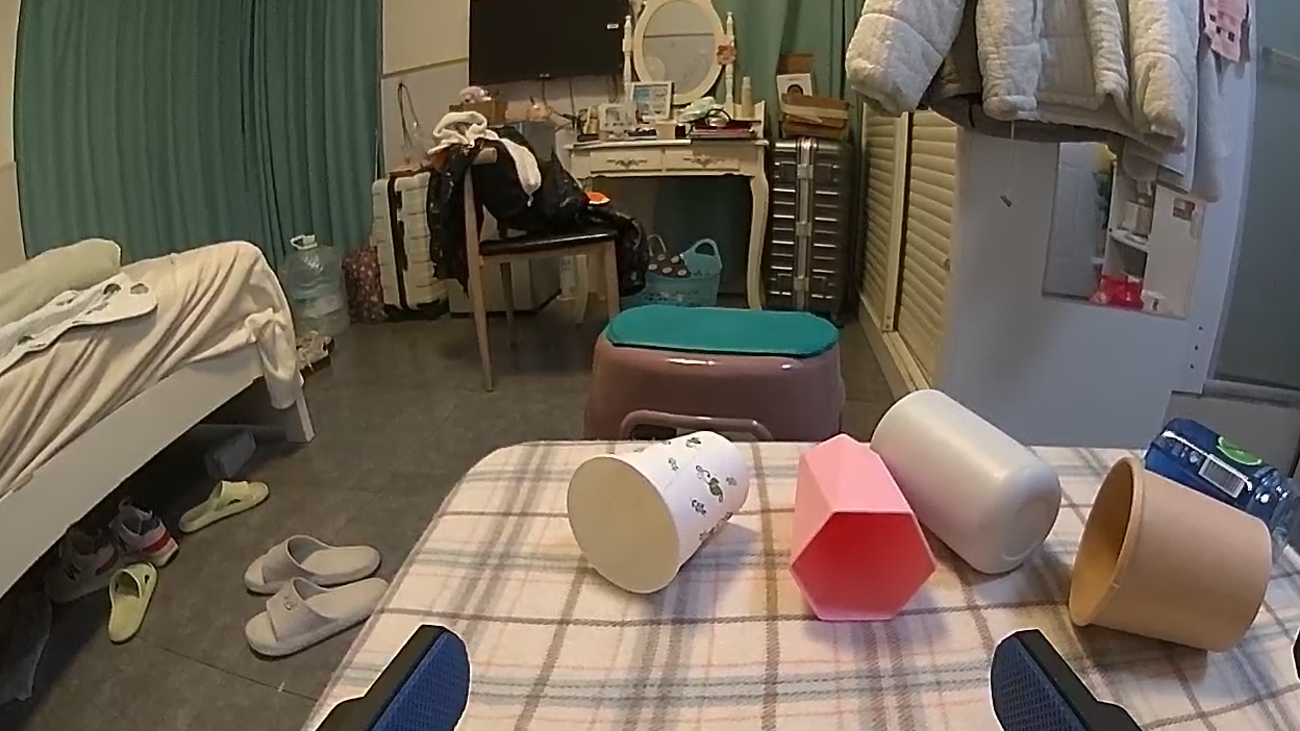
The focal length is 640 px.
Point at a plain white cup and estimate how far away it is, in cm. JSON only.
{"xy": [645, 507], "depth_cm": 29.6}
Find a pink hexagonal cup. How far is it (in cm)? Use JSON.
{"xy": [858, 545], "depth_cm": 28.3}
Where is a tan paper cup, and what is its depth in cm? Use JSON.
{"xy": [1171, 563], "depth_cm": 23.5}
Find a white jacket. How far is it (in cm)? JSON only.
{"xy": [1130, 32], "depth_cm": 74.9}
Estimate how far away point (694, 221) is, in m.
2.489
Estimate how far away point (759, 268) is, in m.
2.350
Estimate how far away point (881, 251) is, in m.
2.143
